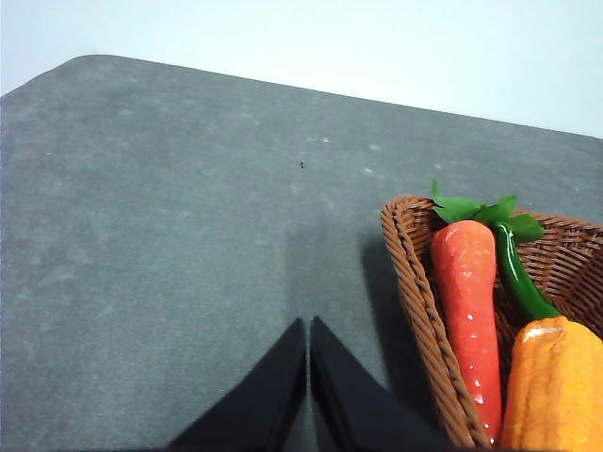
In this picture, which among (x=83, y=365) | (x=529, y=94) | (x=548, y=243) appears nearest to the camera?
(x=83, y=365)

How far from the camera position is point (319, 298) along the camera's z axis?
12.20 inches

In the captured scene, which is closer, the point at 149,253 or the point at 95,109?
the point at 149,253

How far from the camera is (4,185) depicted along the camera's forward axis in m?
0.354

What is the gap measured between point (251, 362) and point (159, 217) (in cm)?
16.2

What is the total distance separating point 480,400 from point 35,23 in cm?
78.7

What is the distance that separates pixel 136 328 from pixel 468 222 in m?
0.222

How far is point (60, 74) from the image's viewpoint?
58.1 cm

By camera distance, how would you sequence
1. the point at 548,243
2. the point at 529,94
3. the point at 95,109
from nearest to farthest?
1. the point at 548,243
2. the point at 95,109
3. the point at 529,94

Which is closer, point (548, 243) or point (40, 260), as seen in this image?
point (40, 260)

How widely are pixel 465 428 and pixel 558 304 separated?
0.210m

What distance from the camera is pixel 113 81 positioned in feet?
1.949

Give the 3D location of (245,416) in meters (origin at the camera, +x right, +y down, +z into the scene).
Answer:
(-0.012, 0.034, 0.076)

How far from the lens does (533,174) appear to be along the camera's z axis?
578 millimetres

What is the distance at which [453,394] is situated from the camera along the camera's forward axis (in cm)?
18.0

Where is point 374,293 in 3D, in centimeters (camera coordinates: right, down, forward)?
(4.6, 5.2, 32.5)

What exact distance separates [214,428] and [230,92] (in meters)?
0.622

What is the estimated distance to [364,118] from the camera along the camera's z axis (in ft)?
2.142

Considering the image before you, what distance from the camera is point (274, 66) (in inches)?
27.70

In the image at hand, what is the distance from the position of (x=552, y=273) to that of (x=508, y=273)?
0.067 metres

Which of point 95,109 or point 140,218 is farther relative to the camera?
point 95,109

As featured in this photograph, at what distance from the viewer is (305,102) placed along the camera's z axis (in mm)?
666

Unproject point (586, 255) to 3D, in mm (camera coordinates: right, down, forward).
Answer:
(210, 23, 332)
